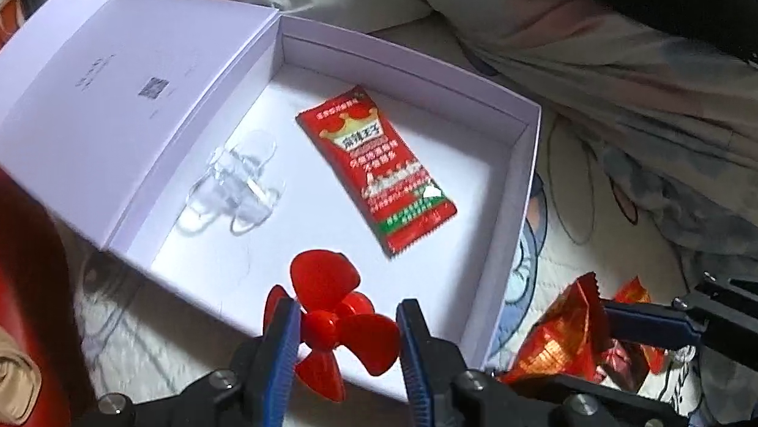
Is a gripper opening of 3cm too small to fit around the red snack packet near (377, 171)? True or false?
True
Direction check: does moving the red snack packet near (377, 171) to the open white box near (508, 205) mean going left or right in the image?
Right
